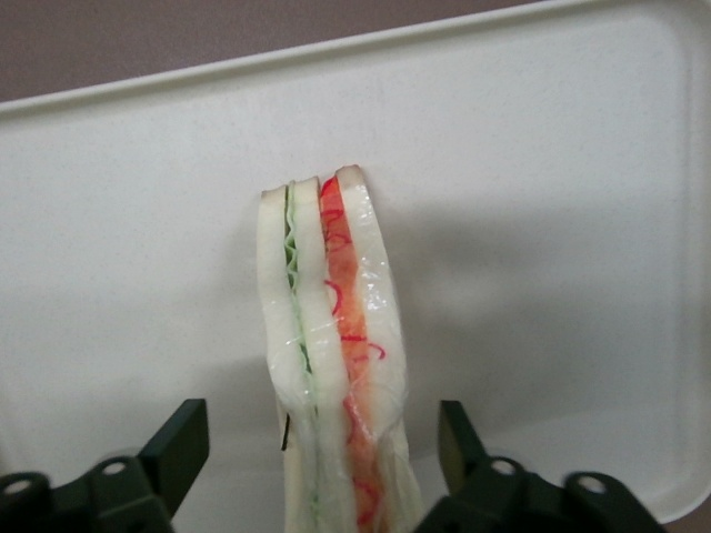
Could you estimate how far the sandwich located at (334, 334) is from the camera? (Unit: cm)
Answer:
14.5 centimetres
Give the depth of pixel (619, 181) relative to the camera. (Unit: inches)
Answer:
7.8 inches
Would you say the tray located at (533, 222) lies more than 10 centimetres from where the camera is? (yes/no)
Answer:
Yes
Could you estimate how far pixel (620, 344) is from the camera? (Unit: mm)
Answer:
219 millimetres
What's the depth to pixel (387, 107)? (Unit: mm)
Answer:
189 millimetres
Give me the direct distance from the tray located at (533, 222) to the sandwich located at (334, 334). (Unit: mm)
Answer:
116 millimetres
